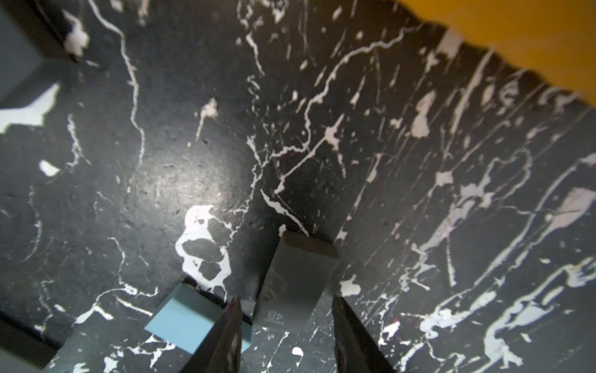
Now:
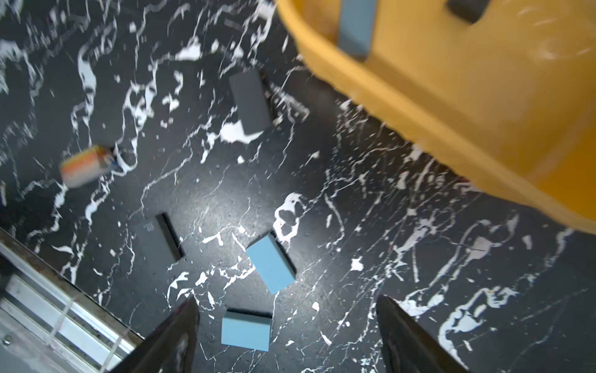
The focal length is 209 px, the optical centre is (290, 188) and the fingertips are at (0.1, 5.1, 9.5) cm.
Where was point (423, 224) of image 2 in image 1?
[467, 195]
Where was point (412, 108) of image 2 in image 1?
out of view
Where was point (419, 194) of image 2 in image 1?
[461, 137]
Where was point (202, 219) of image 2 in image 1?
[53, 294]
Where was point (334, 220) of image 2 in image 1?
[291, 233]
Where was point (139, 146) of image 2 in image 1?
out of view
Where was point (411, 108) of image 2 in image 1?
out of view
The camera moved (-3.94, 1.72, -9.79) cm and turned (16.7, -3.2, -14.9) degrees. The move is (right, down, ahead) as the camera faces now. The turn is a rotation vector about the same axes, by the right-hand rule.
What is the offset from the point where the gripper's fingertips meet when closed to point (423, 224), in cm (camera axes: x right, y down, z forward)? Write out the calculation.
Match in image 1: (467, 195)
Lens distortion: small
Without the rotation = (467, 195) rotated by (-16.7, 3.2, 14.9) degrees = (488, 315)
Parallax in y = 315 - 224 = 91 px
Pixels from centre = 315 - 188 = 127 px
Depth = (focal length · move down - pixels from centre · move ahead) / parallax = (209 · 1.72 - 127 · (-9.79)) / 91 = (359.48 - (-1243.33)) / 91 = 1602.81 / 91 = 17.6 cm
Right of the camera ≈ 11.3 cm
Down from the camera ≈ 2.8 cm
Offset = (right, down, depth) - fingertips = (11.3, 2.8, 17.6) - (0.1, 5.1, 9.5) = (11.2, -2.3, 8.1) cm
Between the fingers? no
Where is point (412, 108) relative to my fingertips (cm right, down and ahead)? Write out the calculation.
Match in image 1: out of view, so can't triangulate
Estimated depth ≈ 10.3 cm
Right of the camera ≈ 6.1 cm
Down from the camera ≈ -3.7 cm
Offset = (right, down, depth) - fingertips = (6.1, -3.7, 10.3) - (0.1, 5.1, 9.5) = (6.0, -8.8, 0.8) cm
Between the fingers? no
